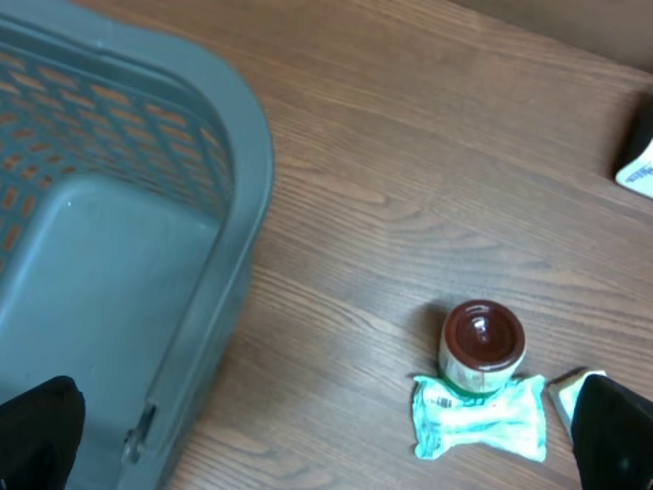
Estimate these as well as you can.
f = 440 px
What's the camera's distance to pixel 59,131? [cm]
34.8 centimeters

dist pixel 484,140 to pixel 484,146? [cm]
0.7 centimeters

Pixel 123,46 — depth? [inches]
7.9 inches

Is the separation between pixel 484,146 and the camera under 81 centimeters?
yes

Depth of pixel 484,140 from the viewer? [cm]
49.5 centimeters

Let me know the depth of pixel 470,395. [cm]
41.4 centimeters

